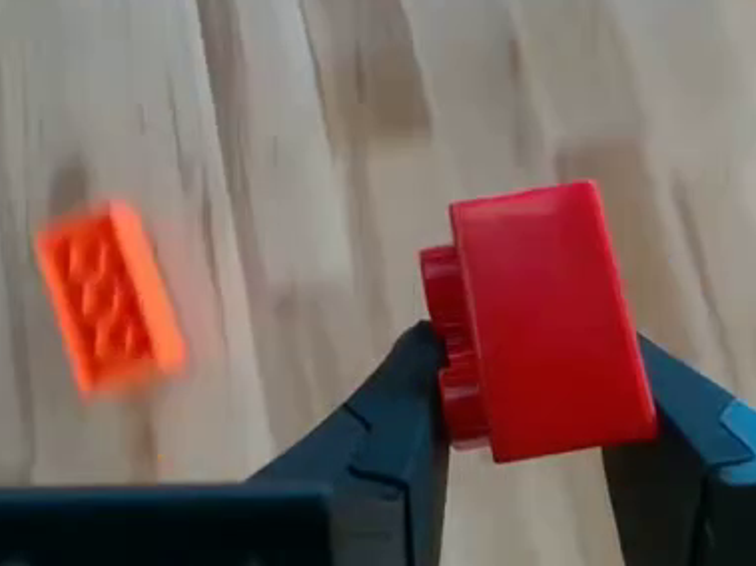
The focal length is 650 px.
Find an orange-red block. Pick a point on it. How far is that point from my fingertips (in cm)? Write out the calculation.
Where the fingertips would meet: pixel (519, 351), depth ≈ 10.9 cm
Orange-red block: pixel (110, 299), depth ≈ 24.0 cm
Forward = object depth − fingertip depth = 24.0 − 10.9 = 13.1 cm
Right of the fingertips ≈ -14.0 cm
Down from the fingertips ≈ 0.3 cm
Distance = √(forward² + right² + down²) = √(13.1² + (-14.0)² + 0.3²) = 19.2 cm
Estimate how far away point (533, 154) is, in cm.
26.4
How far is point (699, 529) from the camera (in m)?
0.061
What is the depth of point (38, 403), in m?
0.246
